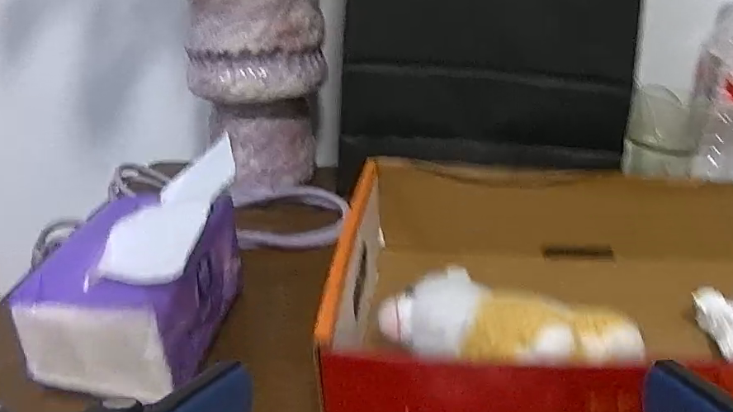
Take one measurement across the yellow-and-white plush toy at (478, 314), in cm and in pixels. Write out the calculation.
True span ≈ 13.9 cm
Edge pixels: (379, 305), (638, 329)
Span in the image = √((638 − 379)² + (329 − 305)²) = 260 px
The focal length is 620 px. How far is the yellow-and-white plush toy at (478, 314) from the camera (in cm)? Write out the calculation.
Distance = focal length × true span / span in the image = 620 × 13.9 / 260 = 33.1 cm
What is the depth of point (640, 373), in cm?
25.4
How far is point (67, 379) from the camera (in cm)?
29.2
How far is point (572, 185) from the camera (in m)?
0.46
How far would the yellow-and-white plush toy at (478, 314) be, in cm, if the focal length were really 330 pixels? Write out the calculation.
Distance = focal length × true span / span in the image = 330 × 13.9 / 260 = 17.6 cm
